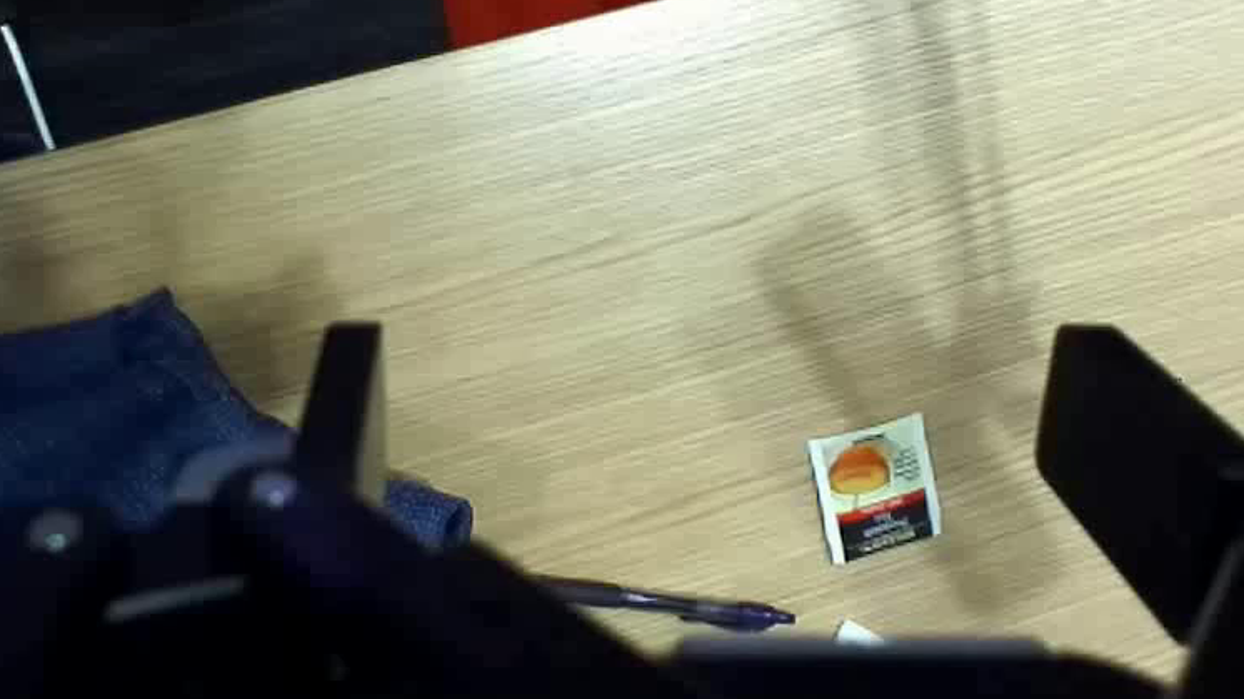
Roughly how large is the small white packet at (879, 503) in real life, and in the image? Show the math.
Physical size ≈ 6.1 cm
Edge pixels: (865, 430), (888, 548)
Size in pixels = sqrt((888 - 865)^2 + (548 - 430)^2) = 120 px
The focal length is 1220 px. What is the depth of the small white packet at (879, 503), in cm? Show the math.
Distance from the camera = focal length * physical size / size in pixels = 1220 * 6.1 / 120 = 62.0 cm
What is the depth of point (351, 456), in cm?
12.6
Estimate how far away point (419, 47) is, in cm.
138.6
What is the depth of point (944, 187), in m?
0.574
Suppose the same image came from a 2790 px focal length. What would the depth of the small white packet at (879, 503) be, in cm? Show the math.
Distance from the camera = focal length * physical size / size in pixels = 2790 * 6.1 / 120 = 141.8 cm
